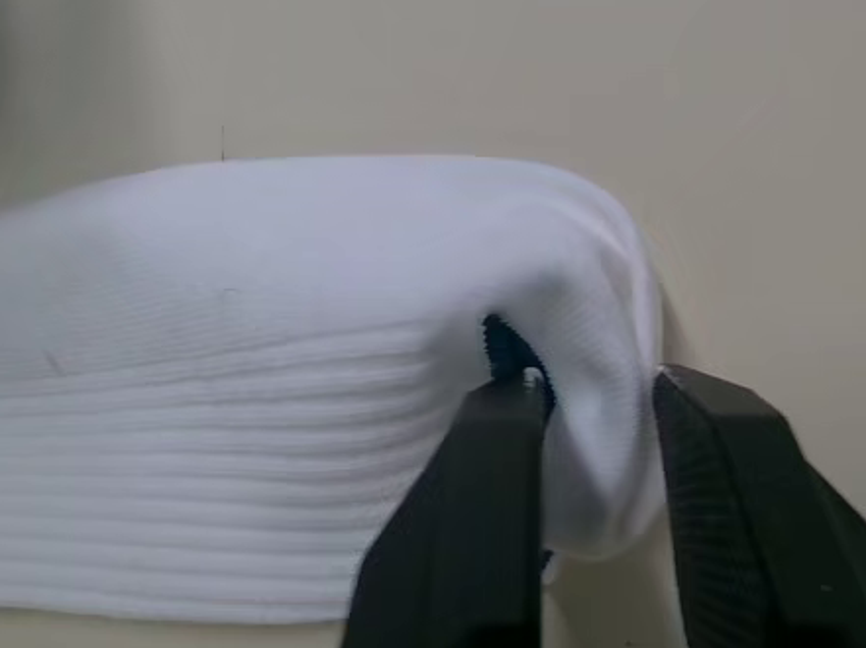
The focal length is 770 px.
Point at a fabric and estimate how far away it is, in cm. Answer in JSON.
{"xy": [191, 374], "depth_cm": 11.4}
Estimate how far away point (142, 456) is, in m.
0.113
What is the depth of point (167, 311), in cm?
11.8
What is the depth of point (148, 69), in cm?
16.9
